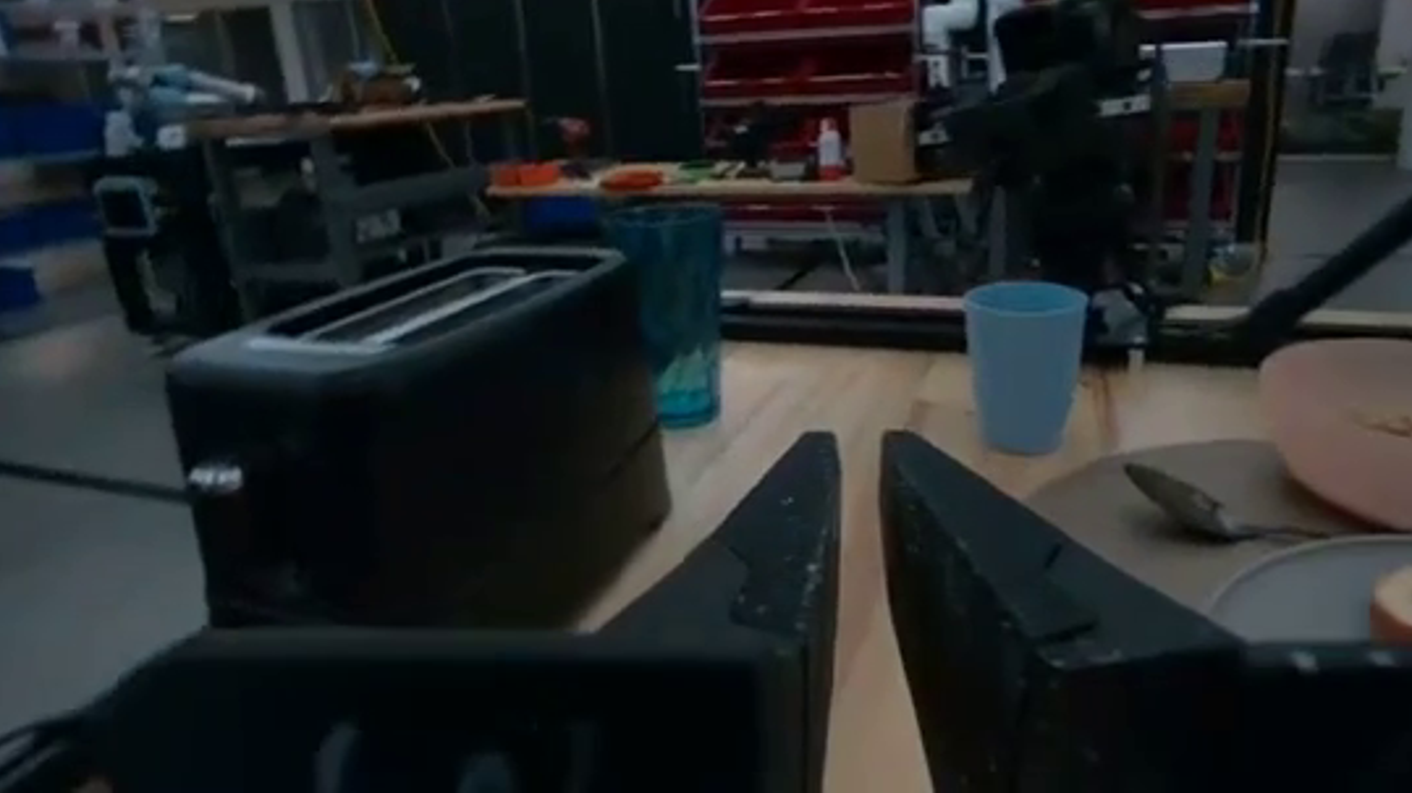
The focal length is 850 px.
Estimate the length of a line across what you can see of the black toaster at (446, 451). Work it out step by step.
True size ≈ 21.8 cm
Edge pixels: (193, 501), (653, 412)
Size in the image = √((653 - 193)² + (501 - 412)²) = 469 px
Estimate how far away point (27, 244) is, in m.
3.920
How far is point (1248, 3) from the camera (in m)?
3.428
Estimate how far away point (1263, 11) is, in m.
3.511
